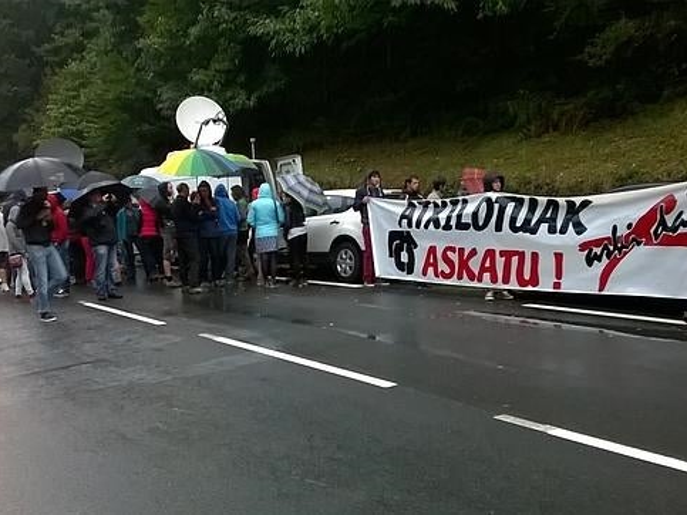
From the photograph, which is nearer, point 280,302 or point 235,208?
point 280,302

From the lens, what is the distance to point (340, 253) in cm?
1419

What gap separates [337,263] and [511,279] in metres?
3.94

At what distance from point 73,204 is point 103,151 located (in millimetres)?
16833

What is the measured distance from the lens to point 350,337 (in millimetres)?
8796

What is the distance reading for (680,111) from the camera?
57.1ft

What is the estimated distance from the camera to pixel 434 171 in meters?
20.3

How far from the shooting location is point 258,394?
261 inches

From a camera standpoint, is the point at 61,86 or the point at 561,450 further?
the point at 61,86

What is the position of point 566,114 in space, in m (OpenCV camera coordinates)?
(5.18, -3.32, 19.55)

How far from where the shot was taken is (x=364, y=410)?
6.05 metres

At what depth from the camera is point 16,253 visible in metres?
14.3

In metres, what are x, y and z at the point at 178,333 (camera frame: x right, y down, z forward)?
(-1.91, 0.88, 9.60)

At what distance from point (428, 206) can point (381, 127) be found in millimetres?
13036

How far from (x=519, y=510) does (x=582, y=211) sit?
267 inches

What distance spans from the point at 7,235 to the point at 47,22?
103 feet

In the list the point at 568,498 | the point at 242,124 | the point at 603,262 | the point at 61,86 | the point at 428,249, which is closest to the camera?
the point at 568,498

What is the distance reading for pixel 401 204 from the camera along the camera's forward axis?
1276cm

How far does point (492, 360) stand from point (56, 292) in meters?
9.25

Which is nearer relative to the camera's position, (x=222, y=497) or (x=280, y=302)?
(x=222, y=497)

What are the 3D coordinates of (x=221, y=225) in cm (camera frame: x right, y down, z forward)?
(-202, -53, 1375)

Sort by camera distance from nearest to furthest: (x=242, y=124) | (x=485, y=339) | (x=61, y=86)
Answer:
1. (x=485, y=339)
2. (x=242, y=124)
3. (x=61, y=86)

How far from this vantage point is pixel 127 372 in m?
7.72
